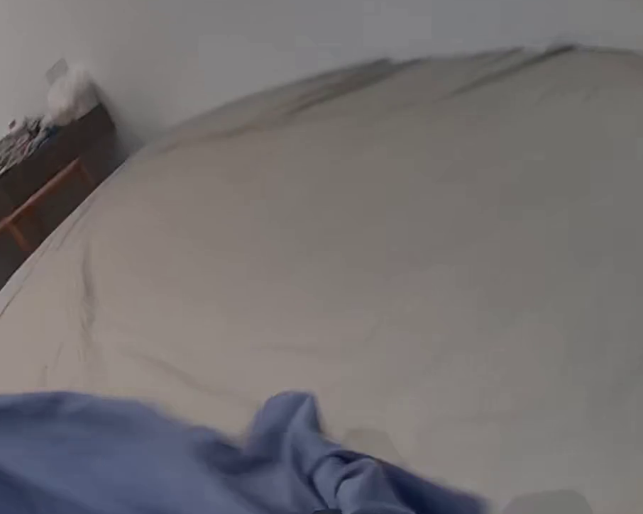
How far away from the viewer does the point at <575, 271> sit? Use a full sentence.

In camera coordinates, the point at <575, 271> has a depth of 30.7 centimeters.

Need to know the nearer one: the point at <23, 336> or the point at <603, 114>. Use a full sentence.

In the comparison between the point at <23, 336> and the point at <603, 114>, the closer to the camera is the point at <603, 114>.

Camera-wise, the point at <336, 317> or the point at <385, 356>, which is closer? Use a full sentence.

Looking at the point at <336, 317> and the point at <385, 356>, what sits nearer the lens is the point at <385, 356>.

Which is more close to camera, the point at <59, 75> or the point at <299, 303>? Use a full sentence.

Of the two, the point at <59, 75> and the point at <299, 303>, the one nearest the camera is the point at <299, 303>.

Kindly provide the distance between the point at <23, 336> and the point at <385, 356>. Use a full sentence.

The point at <385, 356> lies at a distance from the point at <23, 336> of about 68.5 centimeters.

